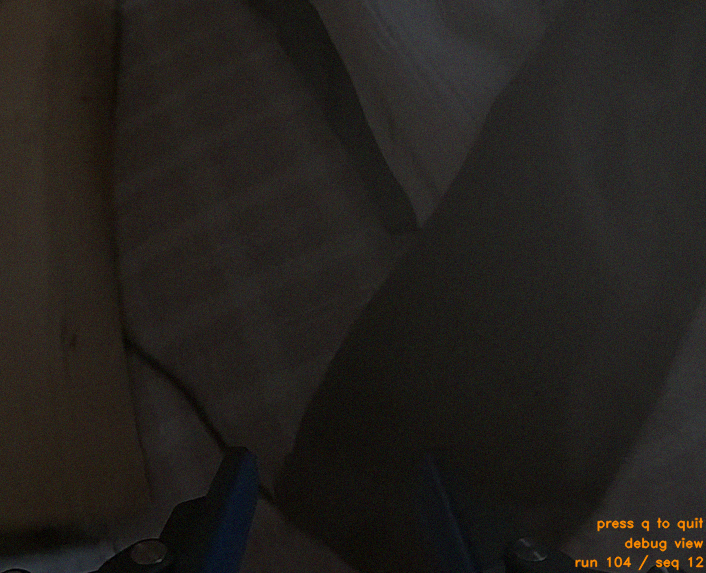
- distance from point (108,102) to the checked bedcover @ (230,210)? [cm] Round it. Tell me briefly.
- About 11 cm.
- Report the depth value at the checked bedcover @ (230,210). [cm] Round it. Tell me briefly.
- Approximately 19 cm.
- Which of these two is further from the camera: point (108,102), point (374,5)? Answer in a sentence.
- The farther one is point (108,102).
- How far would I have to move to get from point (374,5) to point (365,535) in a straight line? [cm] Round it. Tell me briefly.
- approx 17 cm
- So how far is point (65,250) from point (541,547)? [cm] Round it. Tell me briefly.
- Looks like 18 cm.
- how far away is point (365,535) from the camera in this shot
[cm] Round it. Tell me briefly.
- About 14 cm.
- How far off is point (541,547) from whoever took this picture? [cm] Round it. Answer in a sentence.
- That's 7 cm.
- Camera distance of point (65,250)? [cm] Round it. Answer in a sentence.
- It's about 16 cm away.
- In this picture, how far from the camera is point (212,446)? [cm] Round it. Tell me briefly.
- Approximately 16 cm.
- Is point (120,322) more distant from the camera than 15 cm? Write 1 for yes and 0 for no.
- 1
